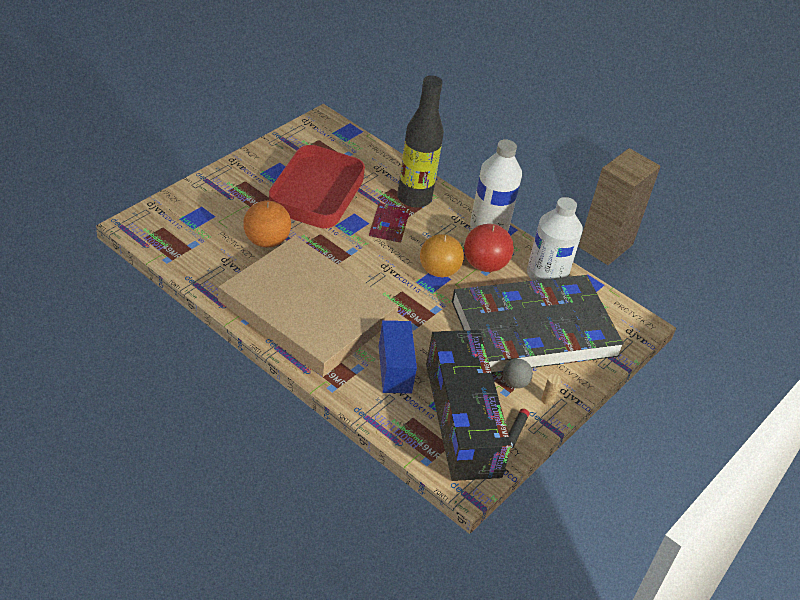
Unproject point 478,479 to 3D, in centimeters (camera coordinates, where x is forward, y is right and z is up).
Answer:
(147.9, 10.4, -23.8)

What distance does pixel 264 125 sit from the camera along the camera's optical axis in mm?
3518

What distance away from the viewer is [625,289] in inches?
124.64

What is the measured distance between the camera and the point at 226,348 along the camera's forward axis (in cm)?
283.9

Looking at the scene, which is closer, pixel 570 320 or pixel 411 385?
pixel 411 385

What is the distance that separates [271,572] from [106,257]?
107.2cm

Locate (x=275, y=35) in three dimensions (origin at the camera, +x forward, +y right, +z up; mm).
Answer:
(3890, -435, 924)

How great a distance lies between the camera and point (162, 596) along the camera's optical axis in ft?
7.652

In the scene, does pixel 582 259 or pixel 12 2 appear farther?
pixel 12 2

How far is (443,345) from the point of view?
5.078 ft

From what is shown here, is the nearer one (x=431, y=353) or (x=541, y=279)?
(x=431, y=353)

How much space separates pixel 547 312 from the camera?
5.511 ft

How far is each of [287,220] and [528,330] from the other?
0.408 m

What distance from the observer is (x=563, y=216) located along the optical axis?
5.524 ft

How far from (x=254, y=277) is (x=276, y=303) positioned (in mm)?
62

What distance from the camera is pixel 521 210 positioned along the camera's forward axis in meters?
3.363

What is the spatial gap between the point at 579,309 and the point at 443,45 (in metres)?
2.456
